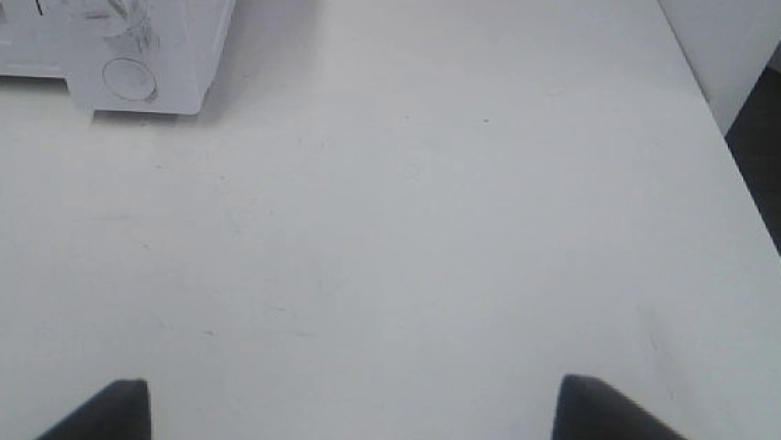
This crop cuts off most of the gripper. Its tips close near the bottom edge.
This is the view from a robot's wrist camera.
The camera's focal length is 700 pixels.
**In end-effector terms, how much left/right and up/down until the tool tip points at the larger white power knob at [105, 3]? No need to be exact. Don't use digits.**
Fourteen centimetres to the left, then six centimetres up

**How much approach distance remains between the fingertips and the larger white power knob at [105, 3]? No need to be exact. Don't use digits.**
Thirty-six centimetres

